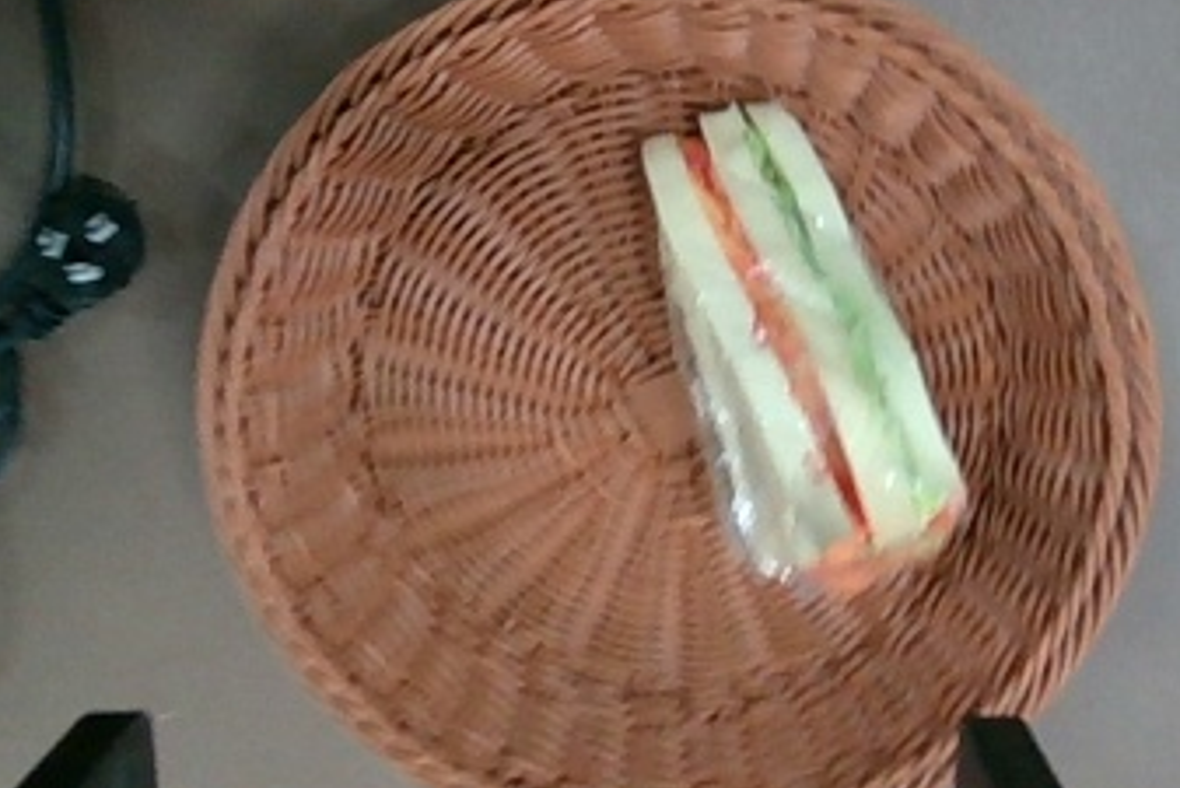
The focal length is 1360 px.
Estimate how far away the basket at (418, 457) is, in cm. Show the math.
Real size ≈ 29.0 cm
Opposite edges: (313, 688), (1039, 115)
Apparent size = √((1039 − 313)² + (688 − 115)²) = 925 px
Distance from the camera = focal length × real size / apparent size = 1360 × 29.0 / 925 = 42.6 cm
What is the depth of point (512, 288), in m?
0.447
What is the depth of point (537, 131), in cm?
43.6
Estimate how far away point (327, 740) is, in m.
0.508
